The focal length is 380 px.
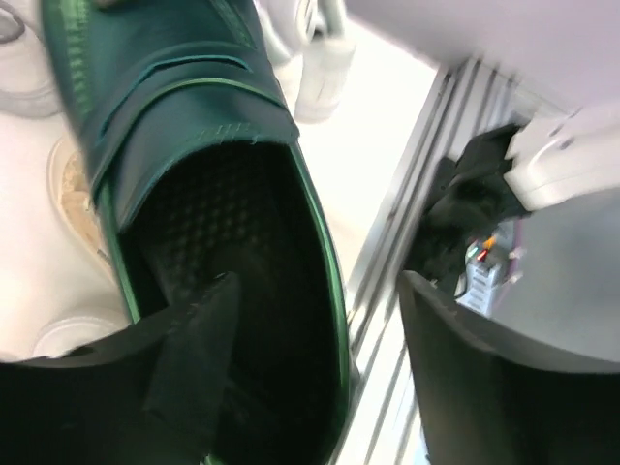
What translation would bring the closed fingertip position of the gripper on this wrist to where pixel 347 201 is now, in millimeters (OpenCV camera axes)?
(37, -57, 302)

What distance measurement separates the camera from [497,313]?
1.476 feet

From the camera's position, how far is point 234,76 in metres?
0.138

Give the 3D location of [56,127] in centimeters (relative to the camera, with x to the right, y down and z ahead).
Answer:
(-27.1, -11.1, 39.2)

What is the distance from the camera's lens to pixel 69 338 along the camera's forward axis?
0.293 meters

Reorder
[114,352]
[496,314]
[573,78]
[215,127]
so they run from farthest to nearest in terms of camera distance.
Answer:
[573,78]
[496,314]
[215,127]
[114,352]

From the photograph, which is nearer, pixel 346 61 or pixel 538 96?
pixel 346 61

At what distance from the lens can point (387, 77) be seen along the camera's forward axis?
535 mm

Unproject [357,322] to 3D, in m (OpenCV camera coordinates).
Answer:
(0.046, 0.095, 0.405)

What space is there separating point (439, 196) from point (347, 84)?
195mm

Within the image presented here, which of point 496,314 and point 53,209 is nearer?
point 53,209

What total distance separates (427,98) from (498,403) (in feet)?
1.788

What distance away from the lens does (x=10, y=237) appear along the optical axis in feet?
1.137

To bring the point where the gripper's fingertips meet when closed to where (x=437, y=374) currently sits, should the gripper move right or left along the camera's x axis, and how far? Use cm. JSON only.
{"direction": "right", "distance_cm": 3.1}

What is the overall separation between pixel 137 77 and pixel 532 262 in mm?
502

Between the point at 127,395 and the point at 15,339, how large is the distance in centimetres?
34.8

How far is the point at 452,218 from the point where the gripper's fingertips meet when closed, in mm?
279

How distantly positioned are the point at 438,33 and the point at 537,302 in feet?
1.395

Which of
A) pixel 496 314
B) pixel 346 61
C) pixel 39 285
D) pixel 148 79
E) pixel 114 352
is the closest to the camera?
pixel 114 352

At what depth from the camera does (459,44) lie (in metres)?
0.591

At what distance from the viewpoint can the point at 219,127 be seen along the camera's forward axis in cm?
11.6

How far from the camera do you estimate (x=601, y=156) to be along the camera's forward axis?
27.3 centimetres

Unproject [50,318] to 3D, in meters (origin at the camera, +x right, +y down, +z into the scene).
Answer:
(-0.236, 0.076, 0.334)

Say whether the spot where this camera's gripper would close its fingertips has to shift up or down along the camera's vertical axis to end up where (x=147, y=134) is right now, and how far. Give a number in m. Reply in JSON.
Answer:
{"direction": "up", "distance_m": 0.052}

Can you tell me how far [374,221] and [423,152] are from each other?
13.3 centimetres

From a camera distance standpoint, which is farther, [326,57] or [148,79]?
[326,57]

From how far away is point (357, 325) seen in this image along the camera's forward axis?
0.405 meters
